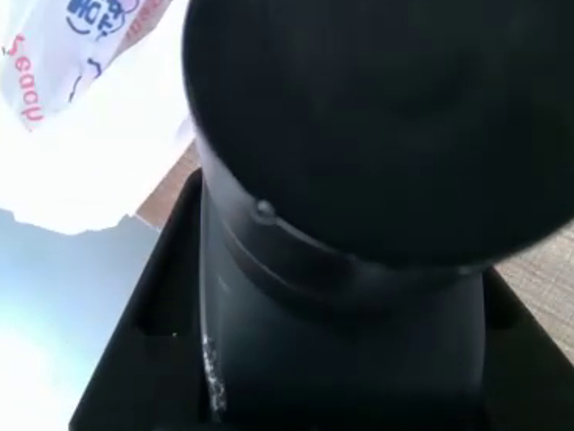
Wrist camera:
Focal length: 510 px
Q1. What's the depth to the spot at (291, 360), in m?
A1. 0.068 meters

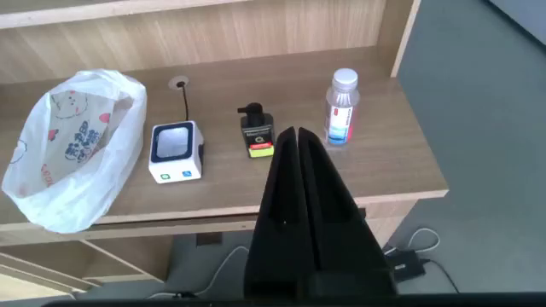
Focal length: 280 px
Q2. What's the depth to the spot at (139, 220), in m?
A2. 0.508 meters

